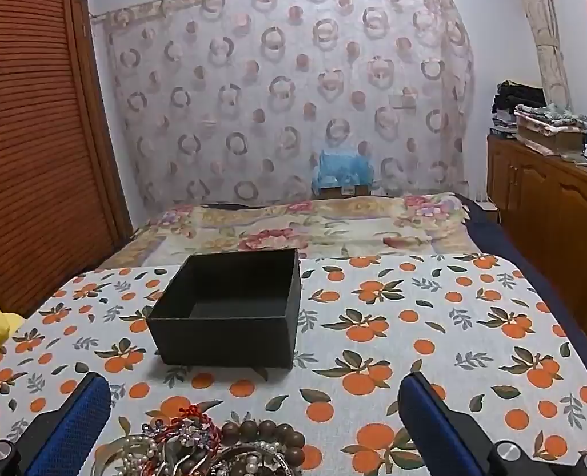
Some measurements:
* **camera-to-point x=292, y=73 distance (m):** 2.0
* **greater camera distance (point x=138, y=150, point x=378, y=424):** point x=138, y=150
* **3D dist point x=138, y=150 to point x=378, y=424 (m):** 2.4
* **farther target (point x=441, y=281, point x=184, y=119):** point x=184, y=119
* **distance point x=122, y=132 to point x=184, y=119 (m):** 0.5
